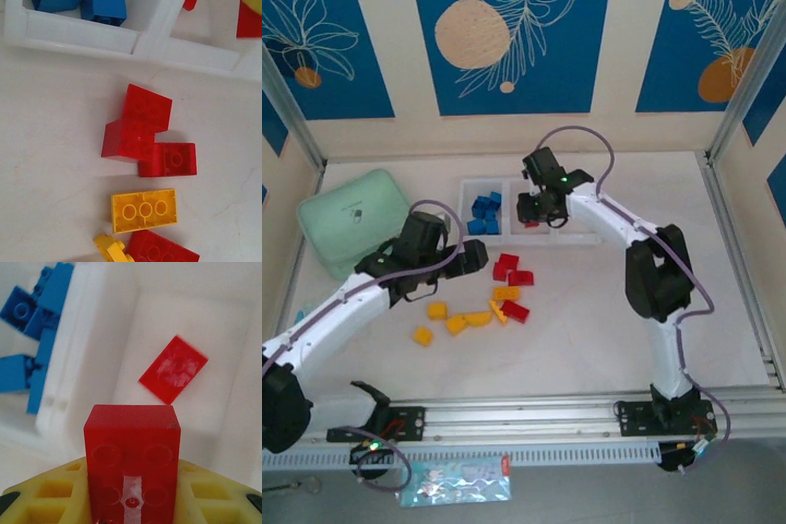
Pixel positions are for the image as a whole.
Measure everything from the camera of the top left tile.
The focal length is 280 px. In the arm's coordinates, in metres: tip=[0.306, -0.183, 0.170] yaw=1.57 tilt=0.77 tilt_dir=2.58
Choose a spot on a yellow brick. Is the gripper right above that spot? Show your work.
Yellow brick: at (145, 210)
Spot straight below the gripper: (36, 203)
Gap right in the picture: about 0.089 m
Gap up in the picture: about -0.008 m
Picture right, in the arm's axes = (cos(yaw), sin(yaw)) = (cos(1.57), sin(1.57)) = (0.001, 1.000)
Picture up, in the arm's axes = (-sin(yaw), cos(yaw)) = (-1.000, 0.001)
Move = gap right * picture right + gap up * picture up = 0.089 * (0.001, 1.000) + (-0.008) * (-1.000, 0.001) = (0.008, 0.089) m
Goal = tip + move = (0.306, -0.183) + (0.008, 0.089) = (0.314, -0.094) m
Distance to move = sqrt(0.008^2 + 0.089^2) = 0.089 m
Lined up (within 0.02 m)? 0.089 >= 0.02, so no
